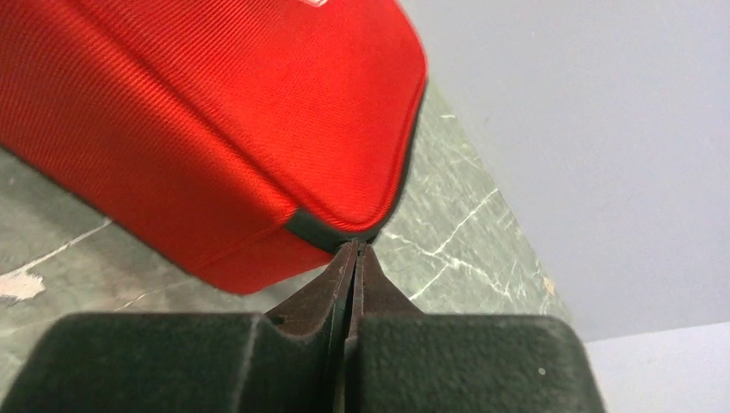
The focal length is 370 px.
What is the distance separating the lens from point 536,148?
61.0 cm

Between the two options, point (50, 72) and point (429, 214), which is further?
point (429, 214)

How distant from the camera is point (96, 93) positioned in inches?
4.75

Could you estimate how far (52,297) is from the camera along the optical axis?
15.1cm

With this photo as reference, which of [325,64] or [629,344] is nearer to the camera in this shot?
[325,64]

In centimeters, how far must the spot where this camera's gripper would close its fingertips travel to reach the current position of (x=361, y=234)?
2.0

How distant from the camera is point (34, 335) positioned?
0.142 metres

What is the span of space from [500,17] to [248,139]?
528mm

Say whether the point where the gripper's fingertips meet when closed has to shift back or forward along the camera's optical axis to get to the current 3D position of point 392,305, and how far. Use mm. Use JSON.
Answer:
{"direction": "back", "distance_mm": 64}

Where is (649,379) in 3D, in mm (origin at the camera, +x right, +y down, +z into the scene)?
(460, 289, 612)

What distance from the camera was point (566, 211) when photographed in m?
0.640

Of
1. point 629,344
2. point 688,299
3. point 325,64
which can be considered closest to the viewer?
point 325,64

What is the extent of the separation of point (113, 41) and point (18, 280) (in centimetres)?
10.3

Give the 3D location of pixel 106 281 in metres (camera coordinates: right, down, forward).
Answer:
(-0.119, 0.035, 0.166)

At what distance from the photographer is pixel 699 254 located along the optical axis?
587 mm

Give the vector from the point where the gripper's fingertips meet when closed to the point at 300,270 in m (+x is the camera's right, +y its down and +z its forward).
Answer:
(-0.027, 0.012, 0.025)

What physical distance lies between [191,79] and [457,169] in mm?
458

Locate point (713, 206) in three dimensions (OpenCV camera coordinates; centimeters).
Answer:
(50.7, 0.2, 54.8)

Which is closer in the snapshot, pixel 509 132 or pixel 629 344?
pixel 509 132

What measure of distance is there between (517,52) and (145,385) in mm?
624

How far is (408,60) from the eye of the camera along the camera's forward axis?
10.55 inches

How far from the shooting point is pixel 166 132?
0.418 feet

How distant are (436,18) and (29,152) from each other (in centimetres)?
55.4

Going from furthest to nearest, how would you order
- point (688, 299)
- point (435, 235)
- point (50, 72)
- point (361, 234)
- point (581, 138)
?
1. point (688, 299)
2. point (581, 138)
3. point (435, 235)
4. point (361, 234)
5. point (50, 72)

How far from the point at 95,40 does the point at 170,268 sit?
11.5cm

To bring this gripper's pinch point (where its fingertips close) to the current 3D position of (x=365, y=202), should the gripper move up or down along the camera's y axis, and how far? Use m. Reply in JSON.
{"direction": "up", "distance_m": 0.020}

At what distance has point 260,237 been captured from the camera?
0.501ft
